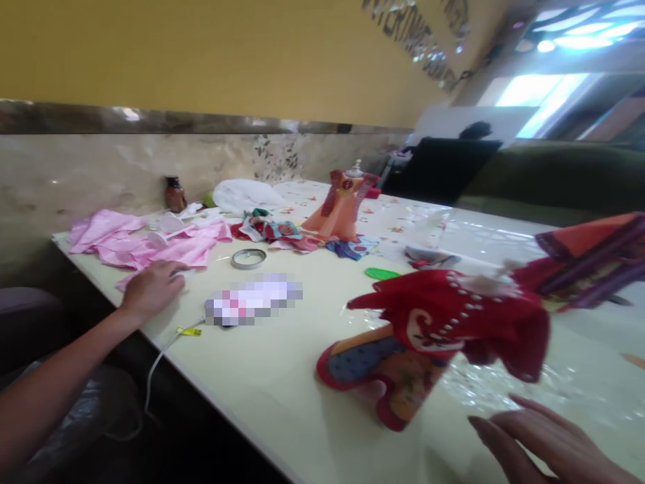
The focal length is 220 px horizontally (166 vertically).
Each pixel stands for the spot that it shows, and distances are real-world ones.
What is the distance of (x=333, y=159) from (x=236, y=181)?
0.993 m

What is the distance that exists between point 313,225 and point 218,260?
0.308 metres

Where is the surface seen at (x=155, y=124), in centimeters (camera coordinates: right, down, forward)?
(-45.0, -43.2, 51.4)

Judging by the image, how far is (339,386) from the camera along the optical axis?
0.265 m

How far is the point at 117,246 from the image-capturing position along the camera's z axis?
1.354 ft

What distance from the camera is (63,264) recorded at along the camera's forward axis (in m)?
0.423

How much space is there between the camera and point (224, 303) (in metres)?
0.344

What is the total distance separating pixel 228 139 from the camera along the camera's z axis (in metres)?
0.759

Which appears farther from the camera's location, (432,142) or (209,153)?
(432,142)

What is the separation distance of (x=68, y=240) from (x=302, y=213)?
28.91 inches

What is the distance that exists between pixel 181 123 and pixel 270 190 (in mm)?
437

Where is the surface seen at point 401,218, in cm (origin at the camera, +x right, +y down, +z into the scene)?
(27.5, -11.2, 95.8)

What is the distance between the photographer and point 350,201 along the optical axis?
0.602 metres

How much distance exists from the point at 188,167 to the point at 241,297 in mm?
653

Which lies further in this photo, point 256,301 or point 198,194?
point 198,194

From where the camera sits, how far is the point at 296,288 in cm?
39.7

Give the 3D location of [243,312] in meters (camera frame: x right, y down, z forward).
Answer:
(-0.136, 0.166, 0.357)

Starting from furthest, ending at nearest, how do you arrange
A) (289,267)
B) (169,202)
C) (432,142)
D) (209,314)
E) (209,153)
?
(432,142)
(209,153)
(169,202)
(289,267)
(209,314)

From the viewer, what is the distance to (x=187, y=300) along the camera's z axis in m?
0.337

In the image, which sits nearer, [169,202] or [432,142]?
[169,202]

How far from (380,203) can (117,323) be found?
3.576 feet

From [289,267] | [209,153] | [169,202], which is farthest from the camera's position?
[209,153]

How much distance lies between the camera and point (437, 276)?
0.614ft
